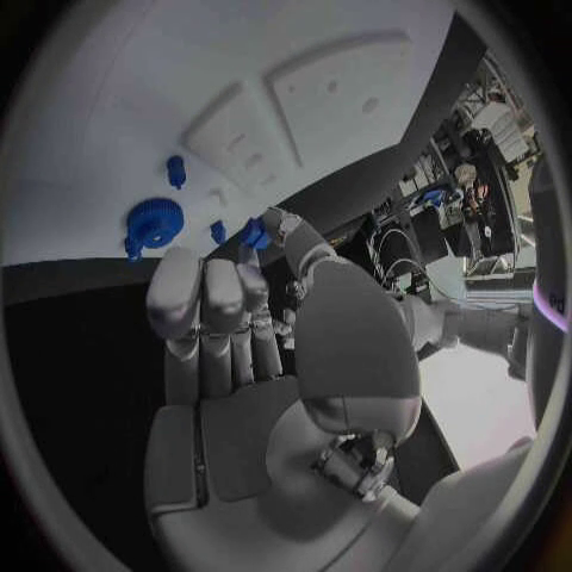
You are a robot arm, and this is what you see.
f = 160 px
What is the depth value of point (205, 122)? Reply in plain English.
Maybe 0.075 m.

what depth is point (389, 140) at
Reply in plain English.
Looks like 0.155 m.

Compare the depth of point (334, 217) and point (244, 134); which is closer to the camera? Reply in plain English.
Looks like point (244, 134).

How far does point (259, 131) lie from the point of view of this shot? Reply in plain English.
Around 0.102 m.

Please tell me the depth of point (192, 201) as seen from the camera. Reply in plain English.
Approximately 0.146 m.

